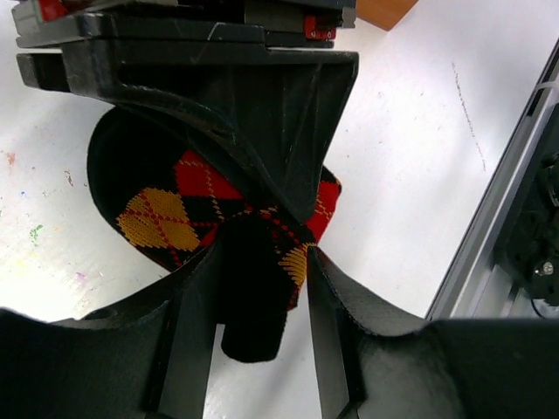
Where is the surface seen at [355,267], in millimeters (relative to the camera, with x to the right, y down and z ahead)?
(50, 36, 222)

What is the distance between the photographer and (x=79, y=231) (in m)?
0.173

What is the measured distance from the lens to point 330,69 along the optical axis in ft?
0.442

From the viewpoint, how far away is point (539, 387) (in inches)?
1.15

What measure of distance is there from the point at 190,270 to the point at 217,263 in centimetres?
2.5

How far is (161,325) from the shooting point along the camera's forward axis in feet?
0.235

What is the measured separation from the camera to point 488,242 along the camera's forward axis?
0.266m

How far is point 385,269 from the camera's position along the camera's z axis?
231mm

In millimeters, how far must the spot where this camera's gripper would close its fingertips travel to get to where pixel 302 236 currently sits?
23

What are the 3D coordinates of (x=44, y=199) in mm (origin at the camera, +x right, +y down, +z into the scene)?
(-118, -6, 170)

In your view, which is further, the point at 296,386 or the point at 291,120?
the point at 296,386

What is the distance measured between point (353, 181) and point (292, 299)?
11.3 centimetres

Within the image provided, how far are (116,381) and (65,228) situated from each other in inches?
5.53

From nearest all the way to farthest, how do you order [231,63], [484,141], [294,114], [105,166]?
[231,63], [294,114], [105,166], [484,141]

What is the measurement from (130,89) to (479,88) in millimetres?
325

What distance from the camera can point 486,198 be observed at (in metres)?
0.278

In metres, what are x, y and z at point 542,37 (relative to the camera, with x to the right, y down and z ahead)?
(0.279, -0.184, 0.357)

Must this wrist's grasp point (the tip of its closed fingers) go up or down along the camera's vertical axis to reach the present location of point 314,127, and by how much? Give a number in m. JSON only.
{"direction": "up", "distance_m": 0.054}

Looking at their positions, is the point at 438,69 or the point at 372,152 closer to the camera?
the point at 372,152

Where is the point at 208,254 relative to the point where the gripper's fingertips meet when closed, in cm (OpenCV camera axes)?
(-2.0, -0.2, -2.4)

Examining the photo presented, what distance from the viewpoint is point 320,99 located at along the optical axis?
0.141 metres

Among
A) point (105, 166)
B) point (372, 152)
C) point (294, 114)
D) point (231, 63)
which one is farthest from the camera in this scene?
point (372, 152)

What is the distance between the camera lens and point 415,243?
24.3 cm

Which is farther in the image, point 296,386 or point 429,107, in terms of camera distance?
point 429,107

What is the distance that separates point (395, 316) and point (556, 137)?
1.113 ft

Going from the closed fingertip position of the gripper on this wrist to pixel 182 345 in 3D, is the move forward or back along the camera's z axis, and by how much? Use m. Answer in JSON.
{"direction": "back", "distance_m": 0.062}

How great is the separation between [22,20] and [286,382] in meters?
0.195
